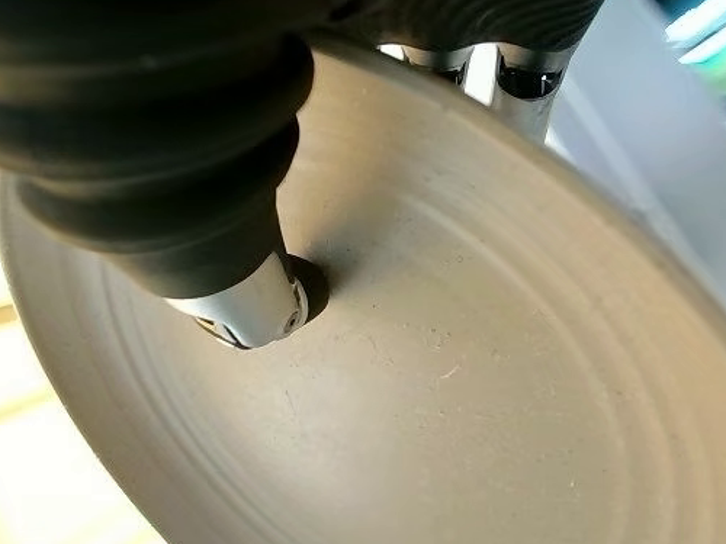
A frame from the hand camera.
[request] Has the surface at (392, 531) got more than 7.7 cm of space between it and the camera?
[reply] Yes.
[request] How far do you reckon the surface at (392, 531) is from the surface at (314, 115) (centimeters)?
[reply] About 14.7 cm.
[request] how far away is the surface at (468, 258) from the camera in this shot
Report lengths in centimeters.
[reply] About 10.9 cm.
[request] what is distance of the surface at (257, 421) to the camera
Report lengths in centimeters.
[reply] About 16.9 cm.
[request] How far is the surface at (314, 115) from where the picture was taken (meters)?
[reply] About 0.097 m.
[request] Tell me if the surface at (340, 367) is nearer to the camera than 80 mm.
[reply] No.
